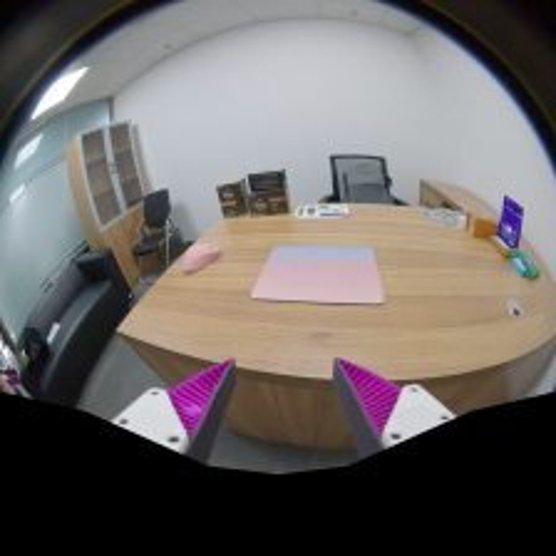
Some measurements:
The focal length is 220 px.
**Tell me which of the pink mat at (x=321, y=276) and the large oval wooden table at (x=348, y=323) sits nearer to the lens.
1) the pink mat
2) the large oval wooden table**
2) the large oval wooden table

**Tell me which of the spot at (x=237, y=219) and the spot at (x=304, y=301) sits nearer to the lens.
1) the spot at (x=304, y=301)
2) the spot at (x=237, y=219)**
1) the spot at (x=304, y=301)

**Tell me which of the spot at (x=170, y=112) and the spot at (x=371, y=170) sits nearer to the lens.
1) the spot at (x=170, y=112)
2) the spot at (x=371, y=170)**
2) the spot at (x=371, y=170)

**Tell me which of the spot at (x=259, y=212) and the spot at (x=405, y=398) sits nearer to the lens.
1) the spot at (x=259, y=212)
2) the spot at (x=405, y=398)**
2) the spot at (x=405, y=398)

